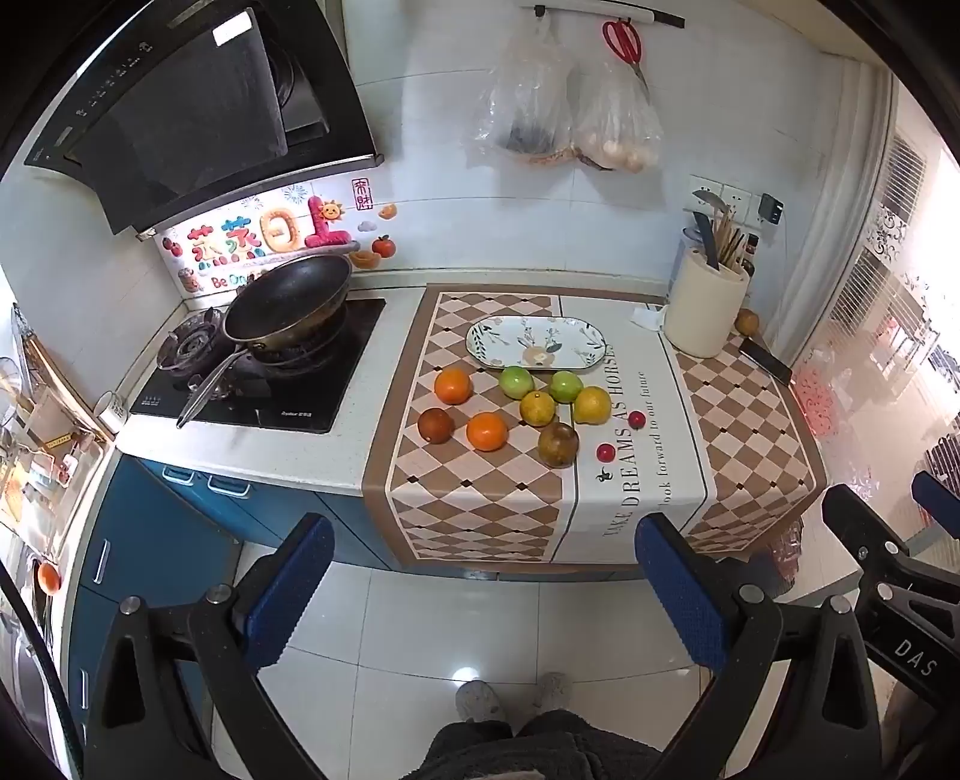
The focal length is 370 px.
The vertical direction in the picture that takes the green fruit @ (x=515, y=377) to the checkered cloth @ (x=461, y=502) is down.
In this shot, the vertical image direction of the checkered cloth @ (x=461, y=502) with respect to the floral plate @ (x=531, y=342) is down.
